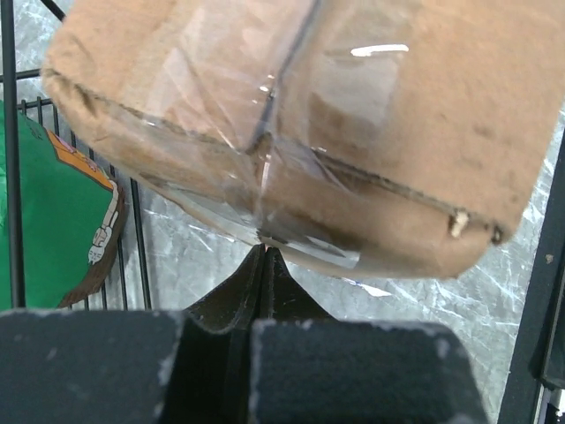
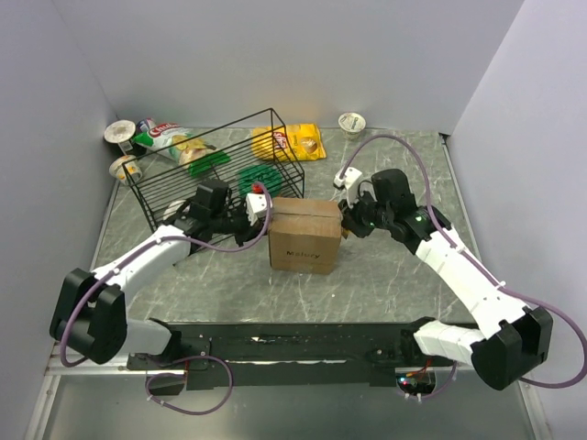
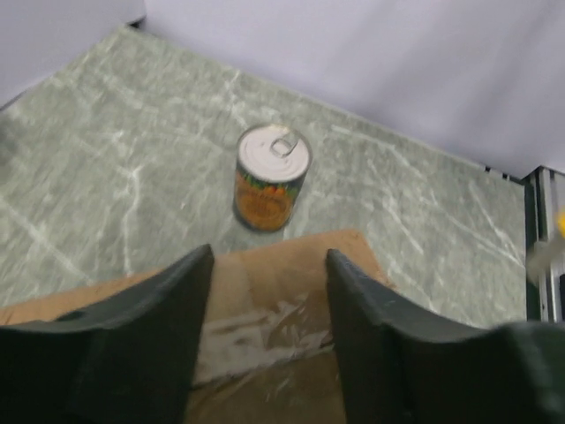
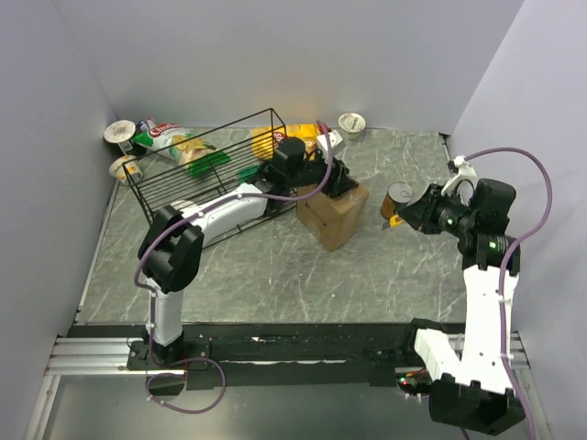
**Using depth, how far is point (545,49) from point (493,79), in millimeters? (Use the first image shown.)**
14 millimetres

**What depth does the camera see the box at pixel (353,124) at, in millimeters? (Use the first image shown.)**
81 millimetres

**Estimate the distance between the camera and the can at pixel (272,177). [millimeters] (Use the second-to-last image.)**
323 millimetres

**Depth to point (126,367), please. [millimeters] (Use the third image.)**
69 millimetres

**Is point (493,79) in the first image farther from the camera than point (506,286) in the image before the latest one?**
No

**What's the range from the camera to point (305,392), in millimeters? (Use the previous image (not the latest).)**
130 millimetres

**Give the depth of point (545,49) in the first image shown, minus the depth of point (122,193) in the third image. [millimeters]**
-329 millimetres

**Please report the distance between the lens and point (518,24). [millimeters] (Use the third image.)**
421 millimetres

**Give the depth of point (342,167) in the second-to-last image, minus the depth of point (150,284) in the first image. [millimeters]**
210 millimetres

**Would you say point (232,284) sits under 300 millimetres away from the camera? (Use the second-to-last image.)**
Yes

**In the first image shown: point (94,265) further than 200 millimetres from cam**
Yes

